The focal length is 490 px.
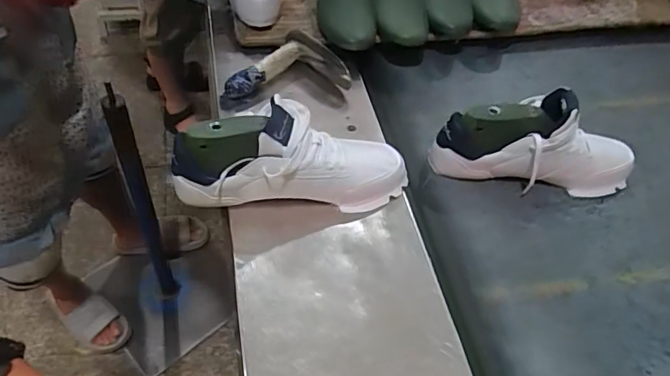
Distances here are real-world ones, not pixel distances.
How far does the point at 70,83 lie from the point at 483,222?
2.324 ft

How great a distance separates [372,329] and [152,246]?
94.2 centimetres

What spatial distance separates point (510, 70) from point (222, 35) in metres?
0.515

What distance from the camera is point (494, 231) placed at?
70.2cm

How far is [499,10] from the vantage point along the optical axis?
91.1 cm

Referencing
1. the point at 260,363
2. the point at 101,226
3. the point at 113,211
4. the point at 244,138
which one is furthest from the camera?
the point at 101,226

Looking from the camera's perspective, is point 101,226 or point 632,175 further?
point 101,226

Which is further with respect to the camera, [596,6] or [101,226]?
[101,226]

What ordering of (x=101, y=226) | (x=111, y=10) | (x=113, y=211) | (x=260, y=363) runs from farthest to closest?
(x=111, y=10) > (x=101, y=226) > (x=113, y=211) > (x=260, y=363)

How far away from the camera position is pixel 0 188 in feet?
2.224

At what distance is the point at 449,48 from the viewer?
900 mm

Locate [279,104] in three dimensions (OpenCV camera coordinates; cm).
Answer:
(-6.4, -9.3, 55.1)

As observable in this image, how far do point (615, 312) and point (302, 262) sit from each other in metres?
0.393

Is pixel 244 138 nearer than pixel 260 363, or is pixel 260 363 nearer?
pixel 260 363

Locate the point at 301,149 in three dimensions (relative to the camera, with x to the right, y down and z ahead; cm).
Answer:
(-4.1, -4.3, 56.7)

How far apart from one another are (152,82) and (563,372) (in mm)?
1644

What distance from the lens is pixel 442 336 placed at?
21.23 inches

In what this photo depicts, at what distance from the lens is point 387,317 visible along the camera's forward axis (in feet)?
1.837

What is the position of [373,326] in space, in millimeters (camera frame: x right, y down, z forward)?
(41, 157, 552)

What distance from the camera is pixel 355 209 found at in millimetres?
646

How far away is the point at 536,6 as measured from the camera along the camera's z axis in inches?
38.74

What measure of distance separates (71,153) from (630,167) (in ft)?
3.016

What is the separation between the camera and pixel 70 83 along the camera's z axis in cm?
81.4
